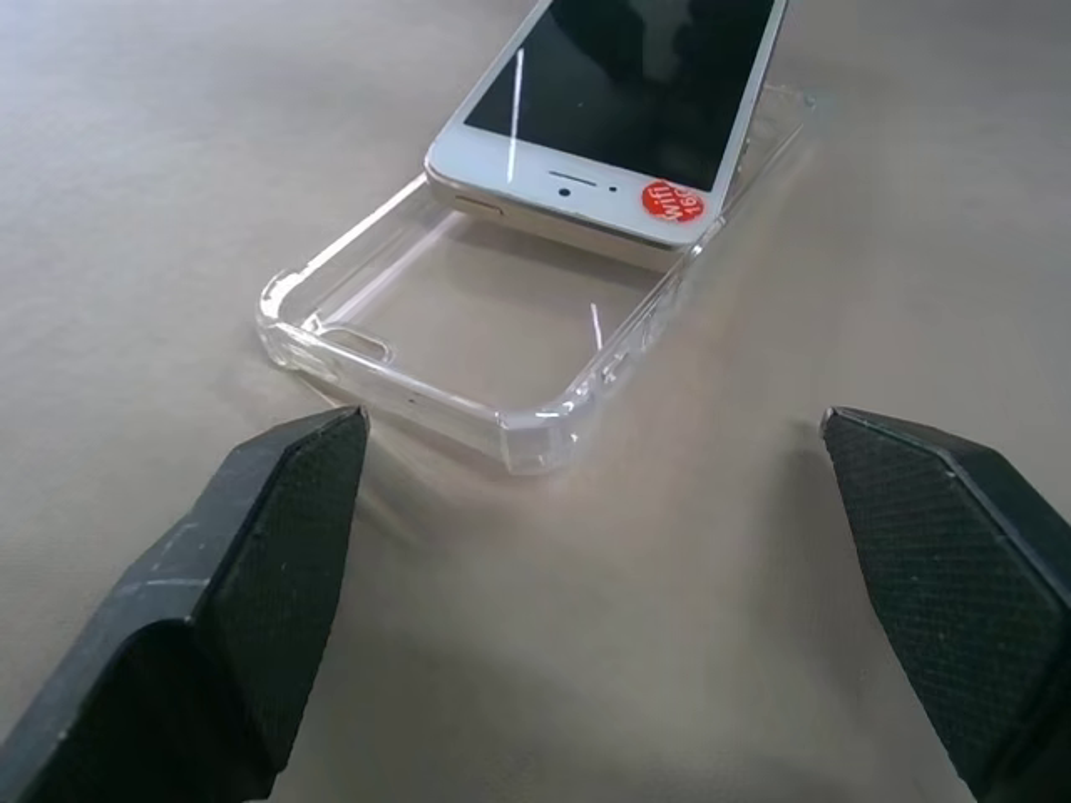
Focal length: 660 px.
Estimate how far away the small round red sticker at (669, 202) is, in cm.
12.4
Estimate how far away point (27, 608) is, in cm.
8.7
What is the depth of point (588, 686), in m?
0.09
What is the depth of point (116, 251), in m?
0.13
